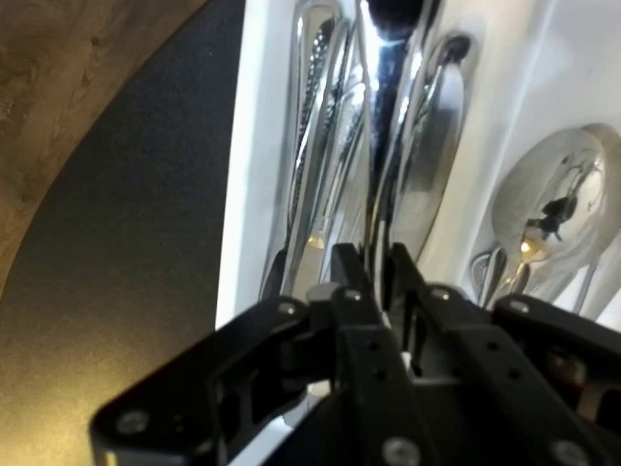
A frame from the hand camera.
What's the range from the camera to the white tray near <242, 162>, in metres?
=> 0.19 m
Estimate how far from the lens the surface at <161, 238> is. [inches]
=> 11 in
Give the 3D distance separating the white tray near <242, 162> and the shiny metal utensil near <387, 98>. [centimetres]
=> 6 cm
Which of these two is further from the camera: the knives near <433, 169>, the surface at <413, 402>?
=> The knives near <433, 169>
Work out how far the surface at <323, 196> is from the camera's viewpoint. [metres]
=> 0.22 m
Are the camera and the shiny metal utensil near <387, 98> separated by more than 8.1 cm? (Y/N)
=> Y
